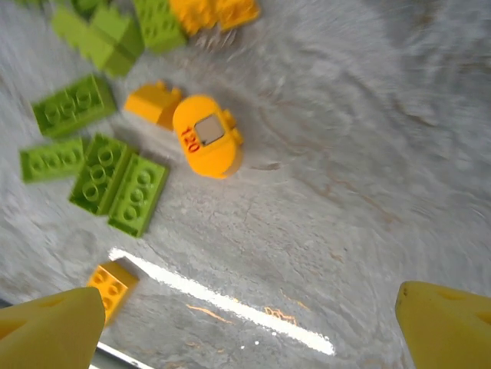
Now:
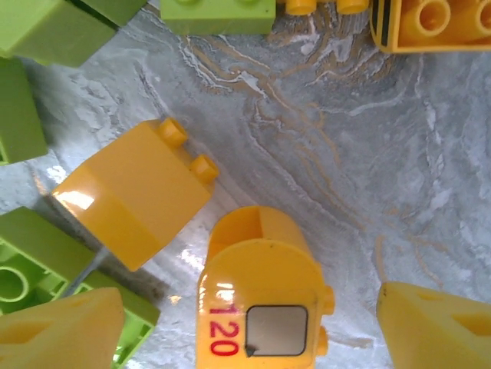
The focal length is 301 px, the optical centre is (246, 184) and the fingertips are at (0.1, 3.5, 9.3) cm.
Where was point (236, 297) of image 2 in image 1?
[188, 123]
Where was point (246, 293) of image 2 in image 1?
[191, 119]
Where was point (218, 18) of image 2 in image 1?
[163, 40]
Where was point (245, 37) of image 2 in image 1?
[180, 48]
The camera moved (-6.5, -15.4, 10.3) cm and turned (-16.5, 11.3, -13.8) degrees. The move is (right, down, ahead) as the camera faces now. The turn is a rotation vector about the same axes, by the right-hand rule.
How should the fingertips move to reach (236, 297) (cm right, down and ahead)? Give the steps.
In image 1: (188, 123)
Lens distortion: small
Without the rotation = (188, 123) rotated by (16.5, -11.3, 13.8) degrees = (143, -5)
Shift in y = -5 − 297 = -302 px
Pixels from centre = -5 − 184 = -189 px
Depth = (focal length × move down − pixels from centre × move ahead) ÷ shift = (301 × (-15.4) − (-189) × 10.3) ÷ (-302) = (-4635.4 − (-1946.7)) ÷ (-302) = -2688.7 ÷ (-302) = 8.9 cm
Right of the camera = (x − centre x) × depth ÷ focal length = (236 − 246) × 8.9 ÷ 301 = -0.3 cm
Down from the camera = (y − centre y) × depth ÷ focal length = (297 − 184) × 8.9 ÷ 301 = 3.3 cm
Offset = (right, down, depth) − fingertips = (-0.3, 3.3, 8.9) − (0.1, 3.5, 9.3) = (-0.4, -0.2, -0.4) cm
Between the fingers? yes
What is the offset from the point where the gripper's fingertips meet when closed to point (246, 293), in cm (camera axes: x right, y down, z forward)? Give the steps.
In image 1: (191, 119)
Lens distortion: small
Without the rotation = (191, 119) rotated by (16.5, -11.3, 13.8) degrees = (148, -9)
Shift in y = -9 − 293 = -302 px
Pixels from centre = -9 − 184 = -193 px
Depth = (focal length × move down − pixels from centre × move ahead) ÷ shift = (301 × (-15.4) − (-193) × 10.3) ÷ (-302) = (-4635.4 − (-1987.9)) ÷ (-302) = -2647.5 ÷ (-302) = 8.8 cm
Right of the camera = (x − centre x) × depth ÷ focal length = (246 − 246) × 8.8 ÷ 301 = 0.0 cm
Down from the camera = (y − centre y) × depth ÷ focal length = (293 − 184) × 8.8 ÷ 301 = 3.2 cm
Offset = (right, down, depth) − fingertips = (0.0, 3.2, 8.8) − (0.1, 3.5, 9.3) = (-0.1, -0.3, -0.5) cm
Between the fingers? yes
